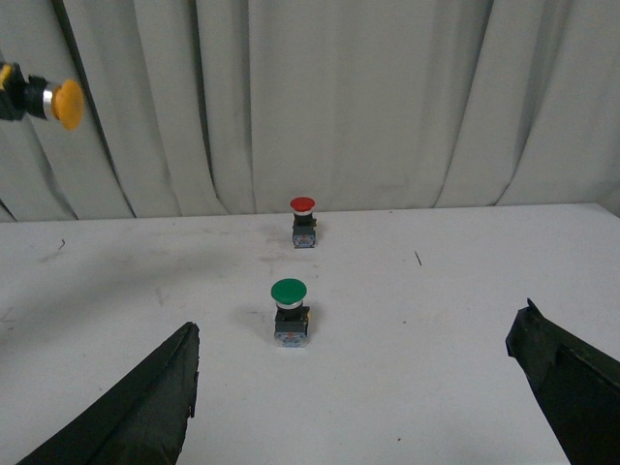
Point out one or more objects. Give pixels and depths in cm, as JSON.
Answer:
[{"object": "desk", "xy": [436, 387], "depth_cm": 39.1}, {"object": "green button", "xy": [288, 310], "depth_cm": 41.5}, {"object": "red button", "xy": [303, 221], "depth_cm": 59.6}]

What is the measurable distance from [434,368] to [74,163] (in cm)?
64.6

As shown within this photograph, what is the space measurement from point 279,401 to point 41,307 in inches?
14.41

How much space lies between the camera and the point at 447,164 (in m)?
0.663

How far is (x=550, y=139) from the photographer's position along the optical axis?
63.2cm

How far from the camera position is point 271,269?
1.878 feet

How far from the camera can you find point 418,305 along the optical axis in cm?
49.7

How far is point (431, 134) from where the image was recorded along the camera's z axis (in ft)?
2.072

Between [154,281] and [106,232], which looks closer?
[154,281]

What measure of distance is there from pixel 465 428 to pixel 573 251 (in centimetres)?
39.1

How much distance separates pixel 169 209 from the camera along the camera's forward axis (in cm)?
71.6

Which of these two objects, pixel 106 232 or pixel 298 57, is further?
pixel 106 232

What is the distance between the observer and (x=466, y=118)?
1.990 ft

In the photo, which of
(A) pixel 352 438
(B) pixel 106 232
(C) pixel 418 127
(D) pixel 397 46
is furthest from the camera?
(B) pixel 106 232

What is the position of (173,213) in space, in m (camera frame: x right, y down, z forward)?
(-0.256, -0.044, 0.721)

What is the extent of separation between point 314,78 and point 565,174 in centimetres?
47.6

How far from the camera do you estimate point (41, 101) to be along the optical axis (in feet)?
0.958

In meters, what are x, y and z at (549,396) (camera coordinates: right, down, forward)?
(0.055, 0.036, 0.087)
